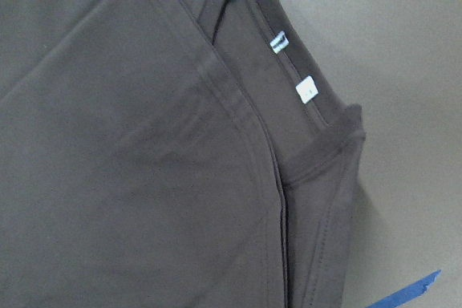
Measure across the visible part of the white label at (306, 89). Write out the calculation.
Actual size ≈ 1.5 cm
Edge pixels: (302, 81), (311, 98)
Apparent size = √((311 − 302)² + (98 − 81)²) = 19 px
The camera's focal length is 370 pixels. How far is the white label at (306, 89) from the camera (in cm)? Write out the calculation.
Distance = focal length × actual size / apparent size = 370 × 1.5 / 19 = 29.2 cm
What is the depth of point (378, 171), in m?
0.270
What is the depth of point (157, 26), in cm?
30.1
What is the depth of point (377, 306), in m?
0.273
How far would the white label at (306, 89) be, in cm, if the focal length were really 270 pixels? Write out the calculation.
Distance = focal length × actual size / apparent size = 270 × 1.5 / 19 = 21.3 cm
